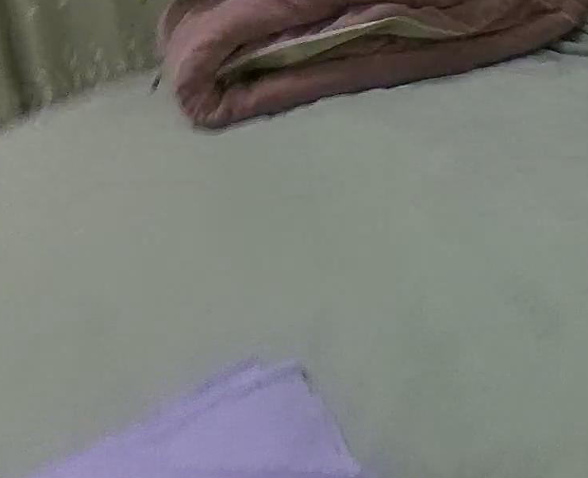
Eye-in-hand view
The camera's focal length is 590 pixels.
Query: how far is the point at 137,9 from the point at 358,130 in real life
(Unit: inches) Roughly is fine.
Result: 73 in
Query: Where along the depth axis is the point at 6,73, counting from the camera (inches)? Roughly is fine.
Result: 76 in
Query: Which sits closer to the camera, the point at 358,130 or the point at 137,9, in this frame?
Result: the point at 358,130
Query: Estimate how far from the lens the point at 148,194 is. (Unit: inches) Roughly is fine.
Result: 18 in
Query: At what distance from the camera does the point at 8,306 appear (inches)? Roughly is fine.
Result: 14 in
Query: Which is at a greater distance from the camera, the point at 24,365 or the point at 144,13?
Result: the point at 144,13
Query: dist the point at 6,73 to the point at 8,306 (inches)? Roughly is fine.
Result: 76 in
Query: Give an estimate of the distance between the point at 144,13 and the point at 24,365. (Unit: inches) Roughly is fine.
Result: 80 in
